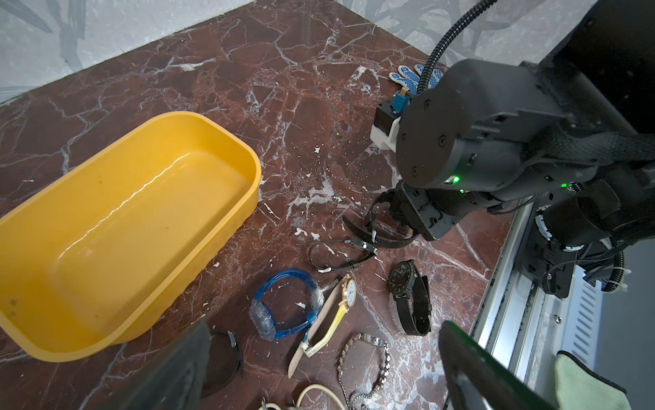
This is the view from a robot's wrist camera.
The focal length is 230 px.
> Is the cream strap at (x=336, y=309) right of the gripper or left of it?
right
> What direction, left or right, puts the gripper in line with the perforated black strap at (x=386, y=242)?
right
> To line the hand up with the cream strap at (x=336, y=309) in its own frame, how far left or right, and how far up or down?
1.3 centimetres right, 14.2 centimetres down
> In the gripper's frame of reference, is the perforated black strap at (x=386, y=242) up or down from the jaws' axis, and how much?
10.1 centimetres down
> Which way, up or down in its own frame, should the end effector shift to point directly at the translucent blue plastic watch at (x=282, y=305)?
down
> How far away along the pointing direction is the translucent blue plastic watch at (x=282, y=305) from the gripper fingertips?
about 12.9 centimetres
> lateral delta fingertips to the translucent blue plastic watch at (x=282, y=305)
5.1 centimetres left
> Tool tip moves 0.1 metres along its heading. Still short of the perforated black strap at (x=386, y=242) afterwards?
yes
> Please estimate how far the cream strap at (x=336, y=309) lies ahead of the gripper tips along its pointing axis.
about 13.1 centimetres
